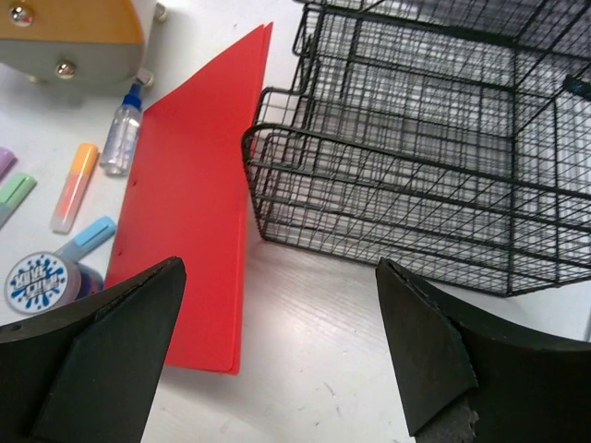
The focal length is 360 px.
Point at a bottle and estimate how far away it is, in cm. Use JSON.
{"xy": [124, 133], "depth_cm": 48.3}
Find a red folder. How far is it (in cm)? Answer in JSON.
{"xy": [186, 202], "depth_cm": 33.7}
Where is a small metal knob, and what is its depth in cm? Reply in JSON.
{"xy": [21, 14], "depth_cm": 37.2}
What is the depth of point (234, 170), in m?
0.297
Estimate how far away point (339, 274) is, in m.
0.429
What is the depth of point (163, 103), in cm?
45.2
